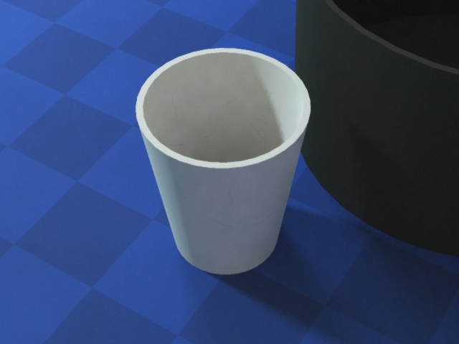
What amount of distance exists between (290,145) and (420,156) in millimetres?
66

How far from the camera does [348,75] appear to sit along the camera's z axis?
0.376 meters

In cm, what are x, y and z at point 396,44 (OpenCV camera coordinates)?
(10.2, -7.9, 52.0)

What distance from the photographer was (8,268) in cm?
41.5

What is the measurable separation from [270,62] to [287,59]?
5.49 inches

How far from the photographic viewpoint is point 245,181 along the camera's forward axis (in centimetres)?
34.8

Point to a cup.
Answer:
(224,127)

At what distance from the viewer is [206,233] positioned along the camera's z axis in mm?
381

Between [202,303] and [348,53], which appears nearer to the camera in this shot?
[348,53]

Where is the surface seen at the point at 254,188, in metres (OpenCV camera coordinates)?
(0.011, 0.007, 0.354)

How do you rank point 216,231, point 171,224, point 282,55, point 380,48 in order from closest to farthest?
1. point 380,48
2. point 216,231
3. point 171,224
4. point 282,55

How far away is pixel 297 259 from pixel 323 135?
6.3cm

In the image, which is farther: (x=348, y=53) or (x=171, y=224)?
(x=171, y=224)

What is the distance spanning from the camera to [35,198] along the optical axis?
445 millimetres

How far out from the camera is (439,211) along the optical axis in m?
0.395

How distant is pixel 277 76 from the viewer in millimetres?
382

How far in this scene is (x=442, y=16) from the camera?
539 mm

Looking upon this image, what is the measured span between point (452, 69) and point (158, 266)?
17.0 centimetres
